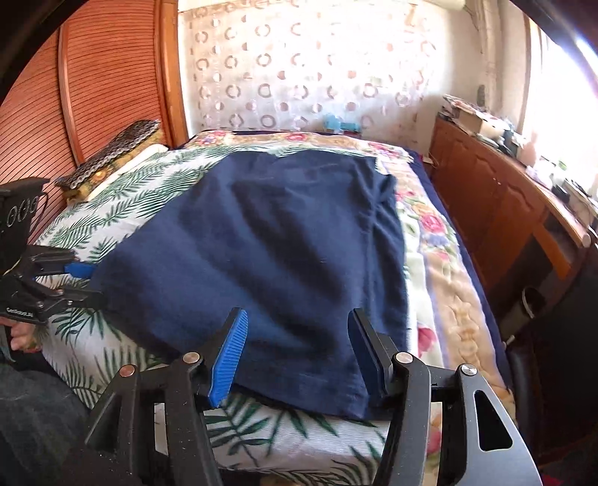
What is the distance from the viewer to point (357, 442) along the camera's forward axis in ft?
0.365

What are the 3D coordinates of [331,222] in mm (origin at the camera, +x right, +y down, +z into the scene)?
(35, -35, 235)

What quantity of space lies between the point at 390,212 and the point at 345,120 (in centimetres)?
187.8

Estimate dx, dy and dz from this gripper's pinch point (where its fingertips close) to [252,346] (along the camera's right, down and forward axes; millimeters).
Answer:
(-32, 25, 20)

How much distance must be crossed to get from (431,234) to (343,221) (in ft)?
1.857

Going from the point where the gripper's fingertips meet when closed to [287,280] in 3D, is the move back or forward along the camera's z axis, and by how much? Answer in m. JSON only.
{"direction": "forward", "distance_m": 0.058}

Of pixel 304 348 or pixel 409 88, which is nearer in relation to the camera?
pixel 304 348

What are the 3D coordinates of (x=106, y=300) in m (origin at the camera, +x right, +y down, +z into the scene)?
(-0.179, 0.041, 0.161)

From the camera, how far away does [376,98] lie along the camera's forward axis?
154.6cm

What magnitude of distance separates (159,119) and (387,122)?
1741 millimetres

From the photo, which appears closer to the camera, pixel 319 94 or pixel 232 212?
pixel 232 212

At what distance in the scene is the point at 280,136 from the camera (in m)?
1.323

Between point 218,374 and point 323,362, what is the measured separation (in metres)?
0.087

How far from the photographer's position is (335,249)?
8.22 inches

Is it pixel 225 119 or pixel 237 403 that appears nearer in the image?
pixel 237 403

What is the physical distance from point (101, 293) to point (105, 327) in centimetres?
3.3

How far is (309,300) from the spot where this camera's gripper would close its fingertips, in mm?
44

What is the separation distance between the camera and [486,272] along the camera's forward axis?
957 millimetres

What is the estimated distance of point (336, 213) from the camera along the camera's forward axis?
0.815 feet

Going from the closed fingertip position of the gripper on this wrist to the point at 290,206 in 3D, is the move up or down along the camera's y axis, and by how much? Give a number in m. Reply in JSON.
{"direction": "up", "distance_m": 0.091}

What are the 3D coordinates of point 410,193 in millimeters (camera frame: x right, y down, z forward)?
(464, -259, 856)

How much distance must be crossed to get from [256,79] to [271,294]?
2.145 meters

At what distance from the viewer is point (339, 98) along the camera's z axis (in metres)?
1.630

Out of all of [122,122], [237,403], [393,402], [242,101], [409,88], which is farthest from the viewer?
[242,101]

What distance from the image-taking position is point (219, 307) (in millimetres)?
166

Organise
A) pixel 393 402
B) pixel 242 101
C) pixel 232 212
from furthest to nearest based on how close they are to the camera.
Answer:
pixel 242 101 > pixel 232 212 > pixel 393 402

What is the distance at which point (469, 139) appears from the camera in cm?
108.5
